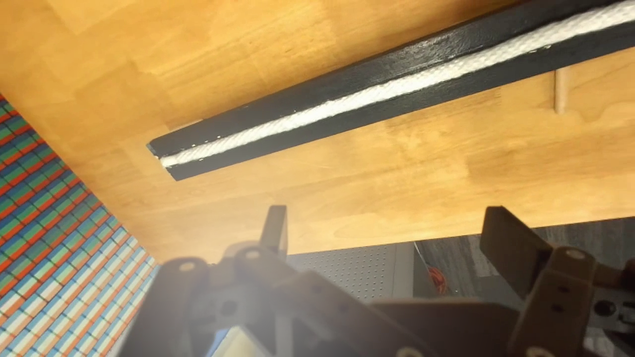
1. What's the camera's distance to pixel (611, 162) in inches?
17.0 in
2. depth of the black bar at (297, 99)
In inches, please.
16.0 in
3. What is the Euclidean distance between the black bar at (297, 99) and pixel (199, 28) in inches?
6.2 in
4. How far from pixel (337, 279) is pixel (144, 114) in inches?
40.4 in
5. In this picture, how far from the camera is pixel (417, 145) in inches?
18.6 in
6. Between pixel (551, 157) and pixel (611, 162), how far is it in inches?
2.6 in
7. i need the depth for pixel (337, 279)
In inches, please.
54.8 in
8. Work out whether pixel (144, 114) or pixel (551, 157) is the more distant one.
pixel (144, 114)
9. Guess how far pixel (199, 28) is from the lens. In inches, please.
17.4 in
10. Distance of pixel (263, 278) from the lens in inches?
4.0 in
